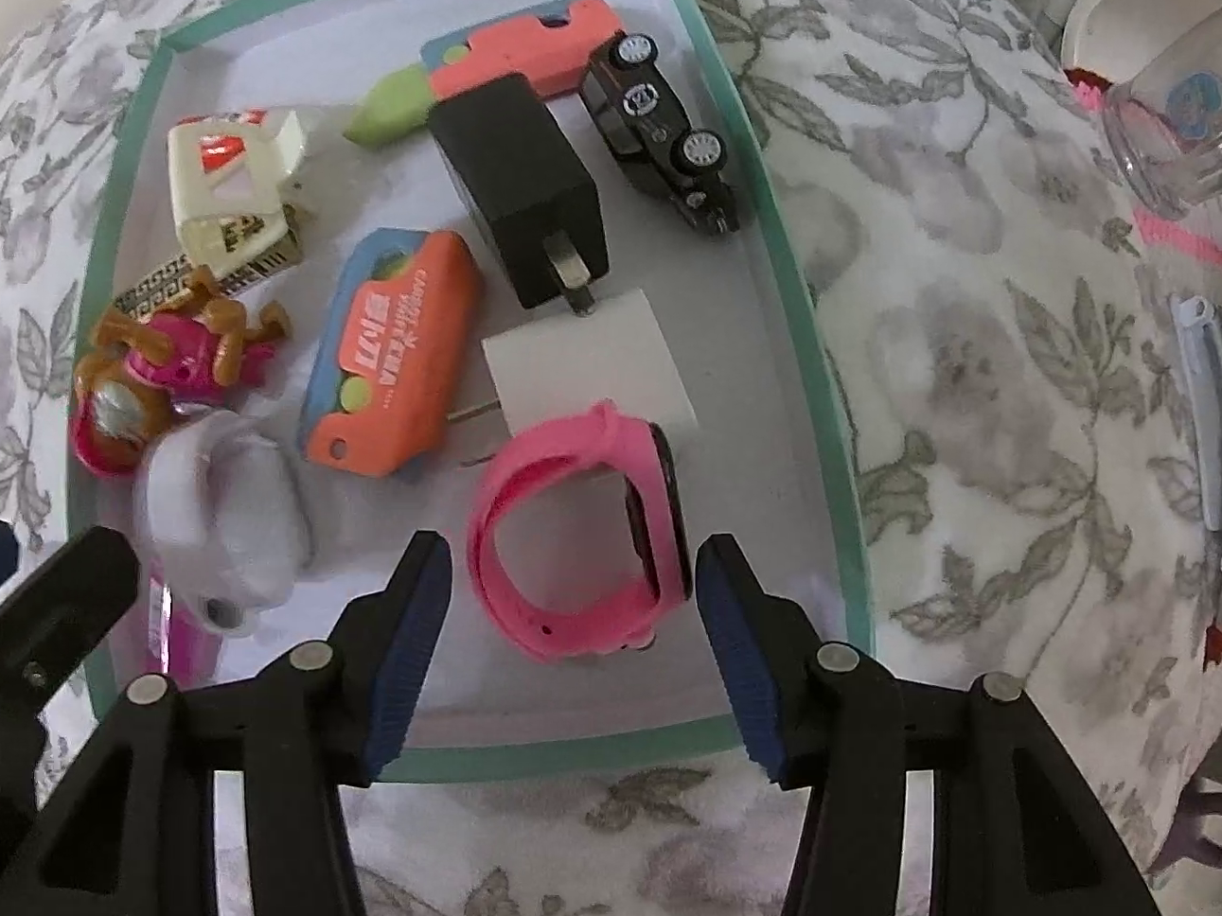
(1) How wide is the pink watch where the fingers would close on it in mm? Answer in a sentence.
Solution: A gripper closing on the pink watch needs an opening of about 47mm.
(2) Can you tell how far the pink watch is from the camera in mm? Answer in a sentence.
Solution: The pink watch is at a depth of 118mm.
